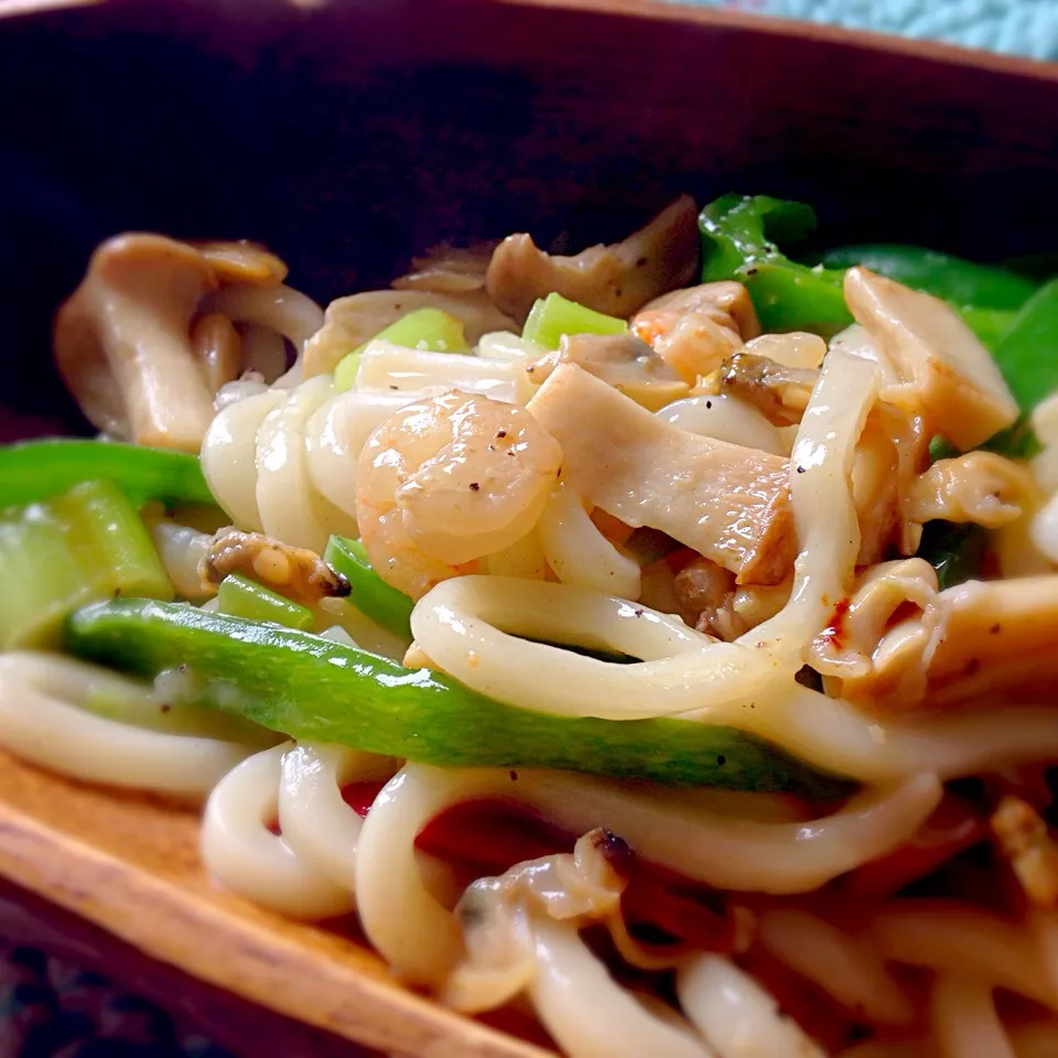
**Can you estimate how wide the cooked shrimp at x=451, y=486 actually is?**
Approximately 1.7 centimeters

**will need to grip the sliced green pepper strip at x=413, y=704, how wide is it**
Approximately 0.9 centimeters

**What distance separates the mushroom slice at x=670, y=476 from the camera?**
Approximately 15.2 centimeters

